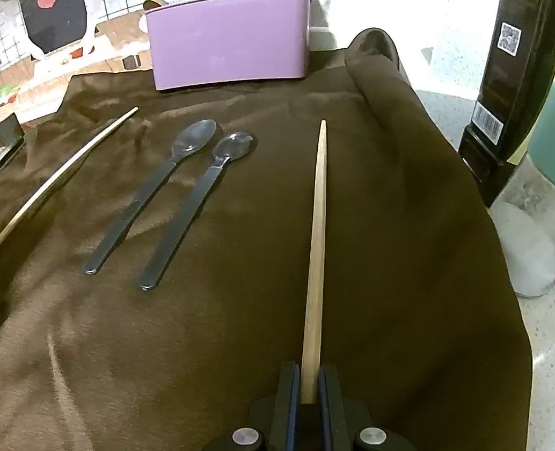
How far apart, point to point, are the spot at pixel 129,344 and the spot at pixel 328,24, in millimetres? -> 435 mm
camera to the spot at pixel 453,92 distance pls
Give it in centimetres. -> 23 cm
